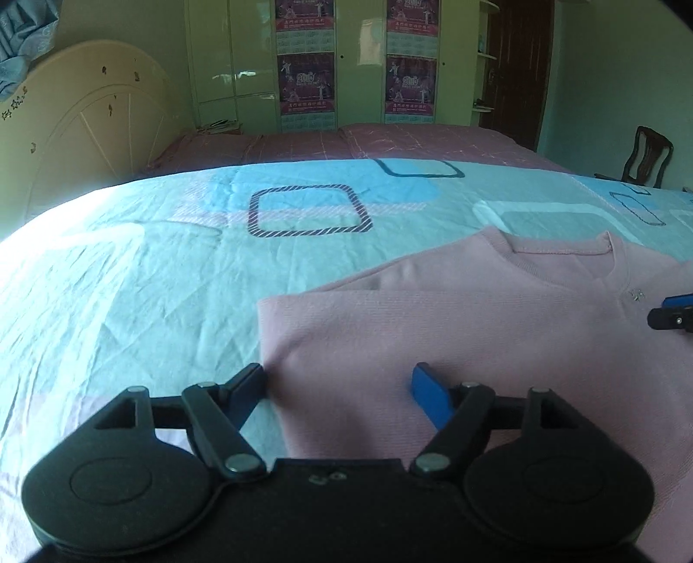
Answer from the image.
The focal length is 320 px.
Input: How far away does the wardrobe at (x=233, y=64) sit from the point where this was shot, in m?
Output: 1.70 metres.
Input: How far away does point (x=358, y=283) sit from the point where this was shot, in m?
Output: 0.21 metres.
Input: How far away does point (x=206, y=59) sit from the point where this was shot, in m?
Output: 1.63 metres.
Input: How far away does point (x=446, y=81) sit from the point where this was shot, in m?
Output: 1.96 metres.
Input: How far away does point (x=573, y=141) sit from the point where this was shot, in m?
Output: 2.34 metres.
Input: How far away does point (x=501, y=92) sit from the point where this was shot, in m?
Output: 2.40 metres.
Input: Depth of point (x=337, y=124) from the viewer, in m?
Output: 2.10 metres.
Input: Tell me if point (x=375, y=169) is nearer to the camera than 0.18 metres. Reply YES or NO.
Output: NO.
